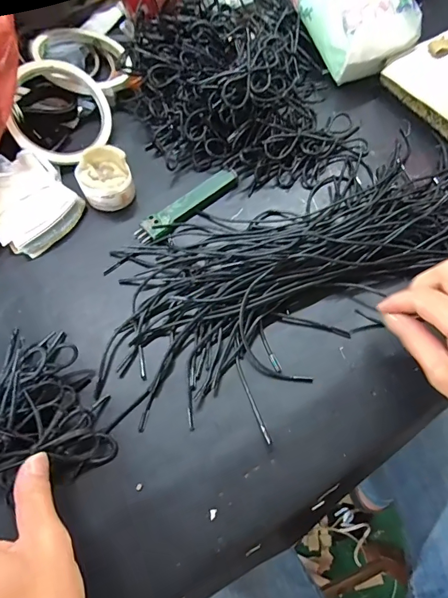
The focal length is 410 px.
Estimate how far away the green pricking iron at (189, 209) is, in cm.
36.6
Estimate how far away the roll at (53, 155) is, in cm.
37.9
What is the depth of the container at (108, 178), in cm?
36.0
